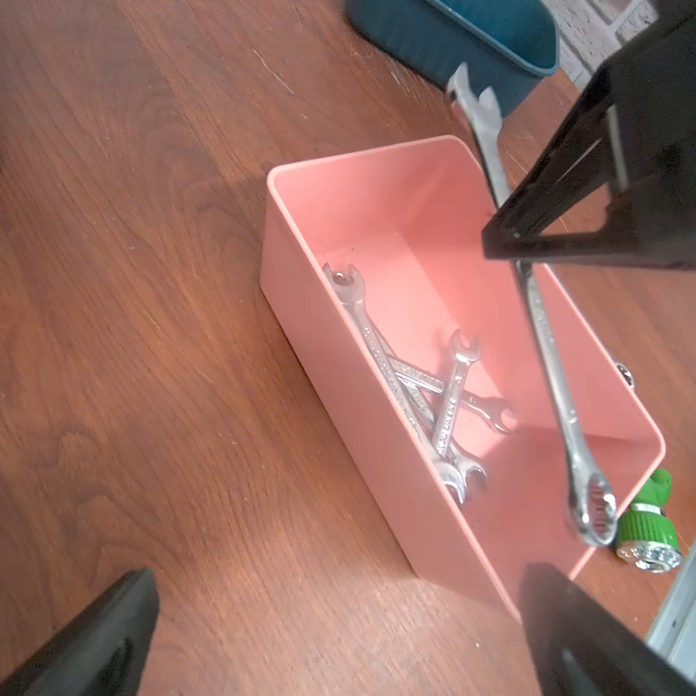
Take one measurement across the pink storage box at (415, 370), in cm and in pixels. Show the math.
Actual span ~ 22.4 cm
Edge pixels: (348, 154), (488, 602)
Span in the image = sqrt((488 - 348)**2 + (602 - 154)**2) = 469 px
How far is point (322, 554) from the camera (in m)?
0.221
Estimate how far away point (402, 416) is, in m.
0.176
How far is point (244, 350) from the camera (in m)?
0.247
